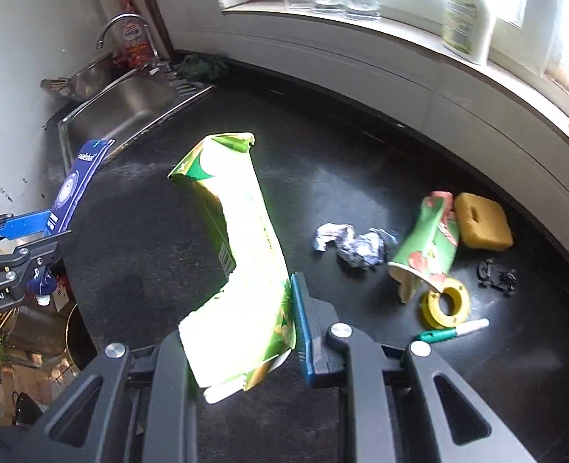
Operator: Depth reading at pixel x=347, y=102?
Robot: 382 millimetres
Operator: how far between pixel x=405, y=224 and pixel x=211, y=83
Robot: 519 millimetres
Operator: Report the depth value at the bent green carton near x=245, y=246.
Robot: 106 millimetres
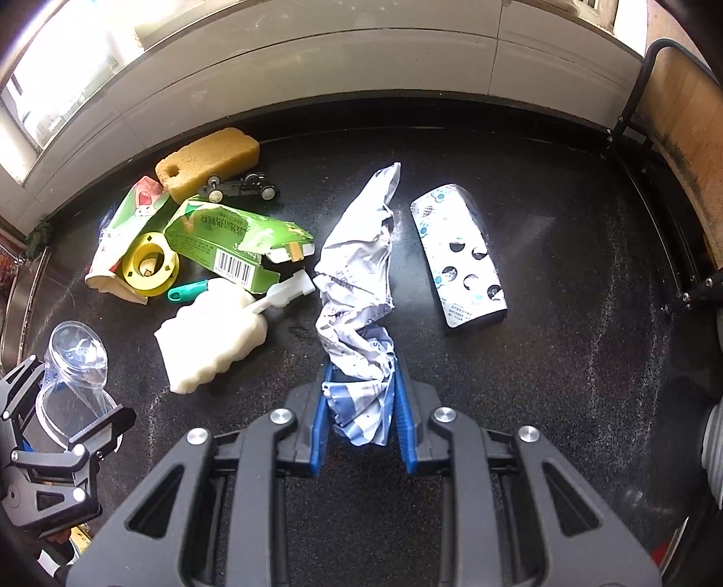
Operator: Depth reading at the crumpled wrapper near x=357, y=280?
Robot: 116 millimetres
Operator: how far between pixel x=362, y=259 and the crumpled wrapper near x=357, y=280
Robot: 10 millimetres
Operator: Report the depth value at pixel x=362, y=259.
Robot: 120 millimetres
